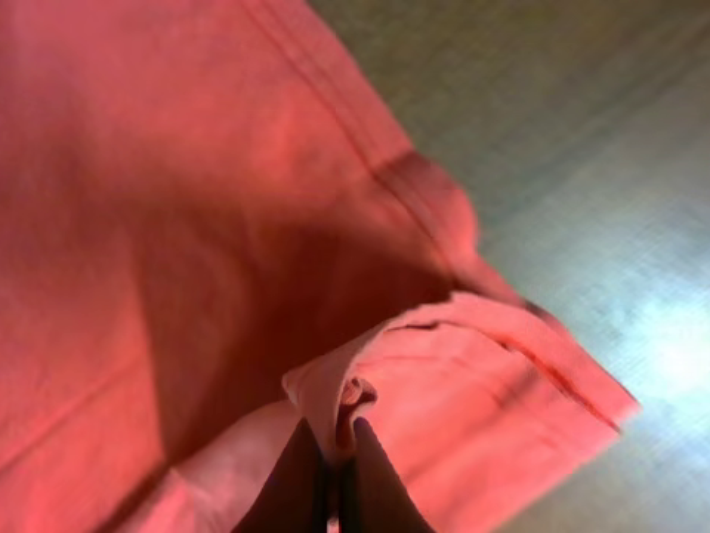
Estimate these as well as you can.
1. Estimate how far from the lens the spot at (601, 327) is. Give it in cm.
~19.2 cm
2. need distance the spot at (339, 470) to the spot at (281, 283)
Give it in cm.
~11.3 cm
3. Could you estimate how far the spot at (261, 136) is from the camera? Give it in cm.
~17.4 cm
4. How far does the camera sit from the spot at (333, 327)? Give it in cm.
~18.6 cm
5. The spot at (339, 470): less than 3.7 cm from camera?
no
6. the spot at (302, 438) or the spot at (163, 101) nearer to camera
the spot at (302, 438)
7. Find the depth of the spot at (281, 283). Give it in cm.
~18.3 cm
